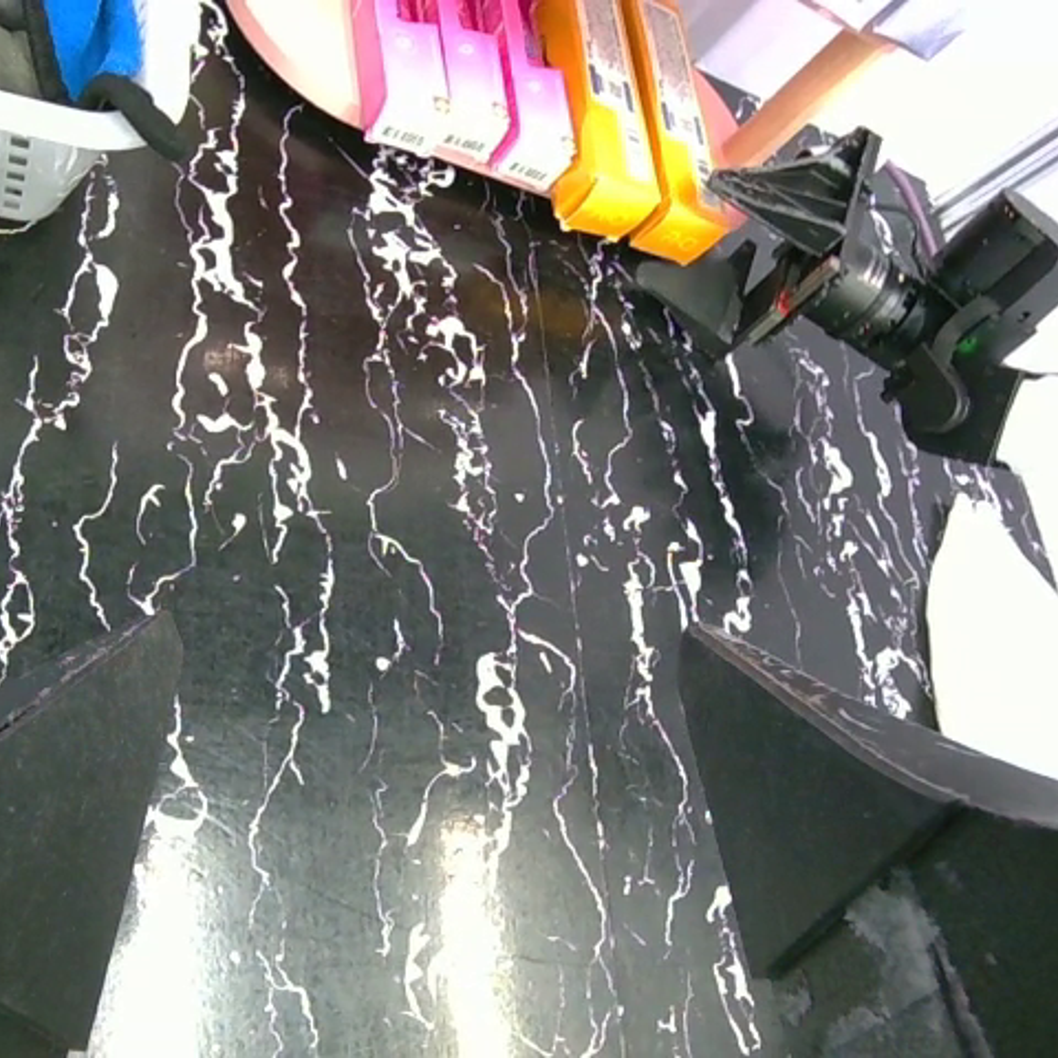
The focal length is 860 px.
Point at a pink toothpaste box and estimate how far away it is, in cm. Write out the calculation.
Location: (404, 89)
Edges: (360, 80), (443, 72)
Span in the image = sqrt((443 - 360)^2 + (80 - 72)^2) = 83 px
True span: about 4.4 cm
Distance = focal length * true span / span in the image = 860 * 4.4 / 83 = 45.6 cm
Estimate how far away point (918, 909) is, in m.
0.077
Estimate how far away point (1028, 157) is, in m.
0.806
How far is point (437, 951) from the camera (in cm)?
36.1
